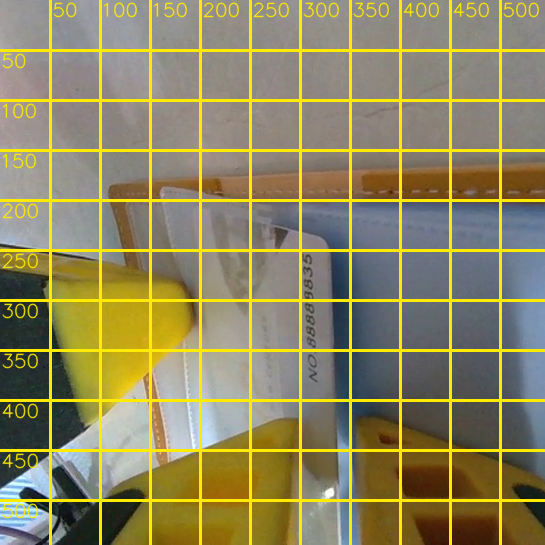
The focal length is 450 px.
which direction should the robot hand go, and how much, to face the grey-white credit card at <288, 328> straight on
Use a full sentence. In the wrist camera view, aligning the jaws with the grey-white credit card at <288, 328> takes a move of 0.3 inches left and 0.9 inches up.
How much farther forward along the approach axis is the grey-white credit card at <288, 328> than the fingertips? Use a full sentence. The forward distance from the fingertips along the tool axis to the grey-white credit card at <288, 328> is 0.3 inches.
